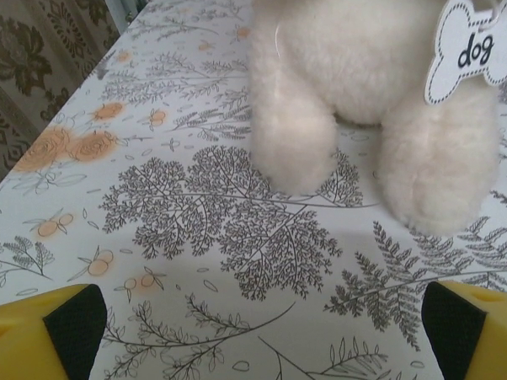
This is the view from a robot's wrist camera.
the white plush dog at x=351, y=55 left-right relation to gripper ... right
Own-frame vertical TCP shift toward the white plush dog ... up
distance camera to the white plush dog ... 129 millimeters
